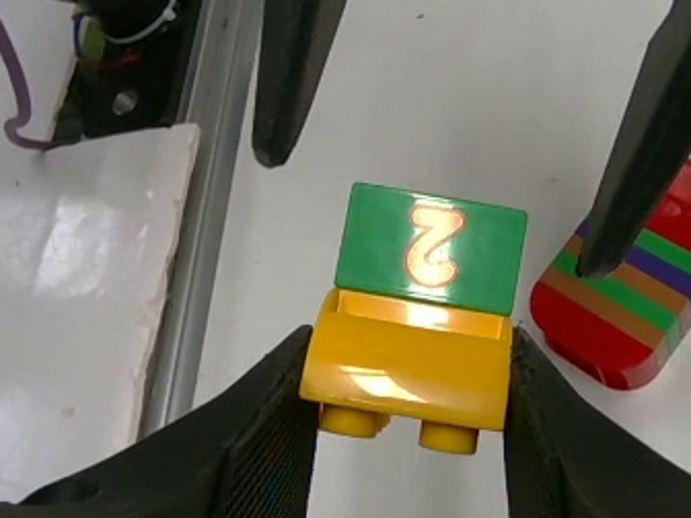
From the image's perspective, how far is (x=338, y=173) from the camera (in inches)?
19.22

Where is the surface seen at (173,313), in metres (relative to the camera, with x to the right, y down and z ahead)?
(-0.100, 0.032, 0.494)

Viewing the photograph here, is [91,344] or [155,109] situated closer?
[91,344]

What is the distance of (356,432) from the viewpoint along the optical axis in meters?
0.128

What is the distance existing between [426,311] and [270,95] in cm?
4.9

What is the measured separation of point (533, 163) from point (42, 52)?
0.416m

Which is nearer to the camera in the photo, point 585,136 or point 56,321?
point 585,136

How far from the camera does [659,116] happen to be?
135mm

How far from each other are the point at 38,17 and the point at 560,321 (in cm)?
51.8

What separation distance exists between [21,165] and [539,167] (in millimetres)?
376

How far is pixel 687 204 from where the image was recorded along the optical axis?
354 millimetres

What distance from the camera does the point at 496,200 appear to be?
43.5 cm

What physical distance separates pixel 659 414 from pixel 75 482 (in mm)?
319

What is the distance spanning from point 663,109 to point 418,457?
28.5 cm

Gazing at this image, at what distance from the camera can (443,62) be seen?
1.617ft

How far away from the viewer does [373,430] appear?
0.424 ft

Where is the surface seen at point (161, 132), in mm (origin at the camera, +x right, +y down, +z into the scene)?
(-121, -85, 557)

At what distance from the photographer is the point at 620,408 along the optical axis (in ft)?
1.179

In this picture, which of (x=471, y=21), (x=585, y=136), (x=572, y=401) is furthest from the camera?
(x=471, y=21)

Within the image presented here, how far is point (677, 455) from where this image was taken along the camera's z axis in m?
0.340

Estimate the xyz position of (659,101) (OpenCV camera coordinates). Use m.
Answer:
(0.055, -0.028, 0.135)

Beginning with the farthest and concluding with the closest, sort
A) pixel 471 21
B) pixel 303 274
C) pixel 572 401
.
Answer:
1. pixel 471 21
2. pixel 303 274
3. pixel 572 401

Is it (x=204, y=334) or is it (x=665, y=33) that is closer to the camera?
(x=665, y=33)
